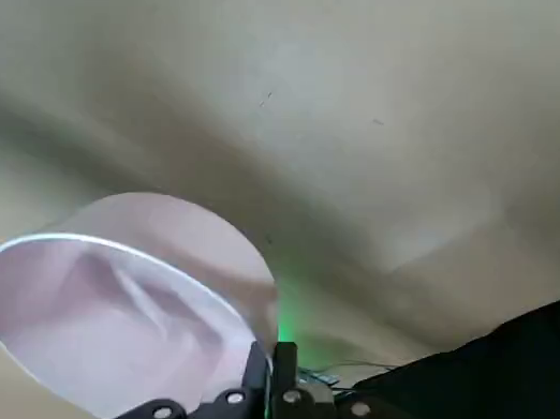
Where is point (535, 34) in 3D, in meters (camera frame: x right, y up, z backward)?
(0.208, 0.142, -0.327)

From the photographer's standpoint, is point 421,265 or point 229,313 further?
point 421,265

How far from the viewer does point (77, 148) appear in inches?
16.09

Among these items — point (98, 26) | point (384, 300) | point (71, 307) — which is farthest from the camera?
point (384, 300)

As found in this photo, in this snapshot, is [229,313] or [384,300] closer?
[229,313]

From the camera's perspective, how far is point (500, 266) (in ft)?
1.930

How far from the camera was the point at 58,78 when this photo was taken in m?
0.352

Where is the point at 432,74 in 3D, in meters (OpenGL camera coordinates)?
(0.132, 0.117, -0.354)

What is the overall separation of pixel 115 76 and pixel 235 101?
0.101 meters

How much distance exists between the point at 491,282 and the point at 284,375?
1.967 feet

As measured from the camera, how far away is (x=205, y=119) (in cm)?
38.6

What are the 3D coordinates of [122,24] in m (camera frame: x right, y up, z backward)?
(-0.118, 0.140, -0.319)

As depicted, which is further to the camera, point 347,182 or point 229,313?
point 347,182

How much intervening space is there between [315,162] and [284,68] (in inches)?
4.40

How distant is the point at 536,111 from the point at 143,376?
40.1 centimetres

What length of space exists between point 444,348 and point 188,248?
0.808 m

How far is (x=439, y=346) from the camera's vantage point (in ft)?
2.633

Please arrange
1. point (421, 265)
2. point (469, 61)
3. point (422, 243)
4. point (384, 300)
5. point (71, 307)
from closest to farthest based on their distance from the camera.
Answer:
point (71, 307) → point (469, 61) → point (422, 243) → point (421, 265) → point (384, 300)

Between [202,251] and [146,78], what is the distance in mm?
259

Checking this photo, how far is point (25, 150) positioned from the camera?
0.410m

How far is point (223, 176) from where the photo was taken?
44.1 cm

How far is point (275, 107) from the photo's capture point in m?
0.378

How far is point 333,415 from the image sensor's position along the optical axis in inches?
3.95
